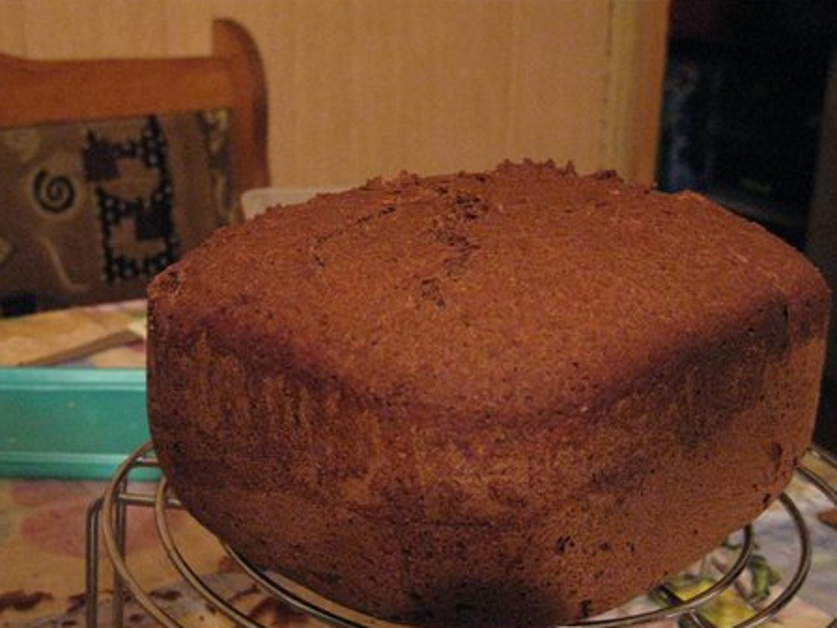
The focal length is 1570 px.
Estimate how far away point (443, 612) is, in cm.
39.5
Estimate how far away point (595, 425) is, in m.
0.379
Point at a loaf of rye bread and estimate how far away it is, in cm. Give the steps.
Pixel: (484, 393)
Opposite edges: (154, 410), (821, 371)
Size in pixels = √((821 − 154)² + (410 − 371)²) = 668 px
Actual size ≈ 16.8 cm
Distance = focal length × actual size / size in pixels = 1570 × 16.8 / 668 = 39.5 cm
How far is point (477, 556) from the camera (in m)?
0.382
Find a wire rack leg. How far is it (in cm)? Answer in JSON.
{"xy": [94, 625], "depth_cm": 46.3}
